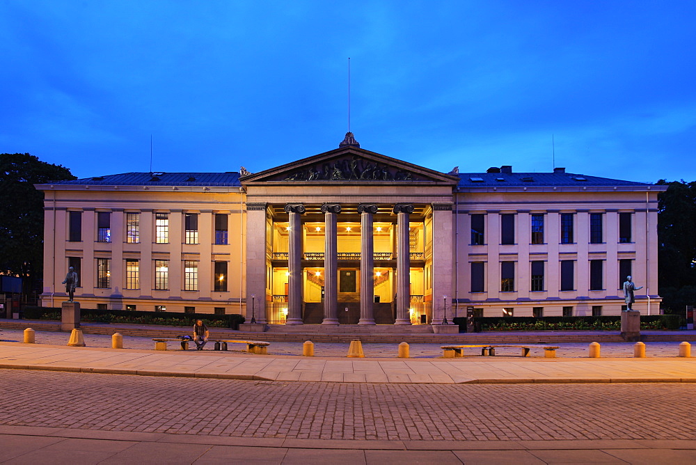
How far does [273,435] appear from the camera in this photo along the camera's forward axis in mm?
10539

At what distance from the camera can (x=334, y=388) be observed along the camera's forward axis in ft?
55.8

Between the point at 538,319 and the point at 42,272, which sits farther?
the point at 42,272

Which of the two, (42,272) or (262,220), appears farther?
(42,272)

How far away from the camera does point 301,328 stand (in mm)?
45469

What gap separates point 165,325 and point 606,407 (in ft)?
124

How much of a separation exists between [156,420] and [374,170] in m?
39.4

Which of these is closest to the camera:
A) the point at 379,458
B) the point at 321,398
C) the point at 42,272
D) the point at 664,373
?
the point at 379,458

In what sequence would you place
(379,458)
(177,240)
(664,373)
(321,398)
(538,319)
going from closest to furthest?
(379,458) → (321,398) → (664,373) → (538,319) → (177,240)

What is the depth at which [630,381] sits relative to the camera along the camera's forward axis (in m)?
18.8

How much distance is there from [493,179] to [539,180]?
4.84m

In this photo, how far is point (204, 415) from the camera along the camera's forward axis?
12.2m

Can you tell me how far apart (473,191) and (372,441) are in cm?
4465

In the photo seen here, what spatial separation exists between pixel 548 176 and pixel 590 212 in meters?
8.66

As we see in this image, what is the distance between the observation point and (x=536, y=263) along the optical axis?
5309 centimetres

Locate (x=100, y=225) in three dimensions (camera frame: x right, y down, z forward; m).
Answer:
(-24.27, -0.72, 53.16)

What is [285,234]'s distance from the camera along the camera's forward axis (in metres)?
65.1

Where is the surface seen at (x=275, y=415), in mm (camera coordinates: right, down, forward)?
(-1660, 4169, 12367)

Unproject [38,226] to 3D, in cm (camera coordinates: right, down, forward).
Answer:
(-3234, -62, 5666)

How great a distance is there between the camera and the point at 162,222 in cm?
5316

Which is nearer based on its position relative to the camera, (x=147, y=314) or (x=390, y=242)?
(x=147, y=314)

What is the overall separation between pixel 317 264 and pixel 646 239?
32461 millimetres

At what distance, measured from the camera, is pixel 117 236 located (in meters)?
52.7
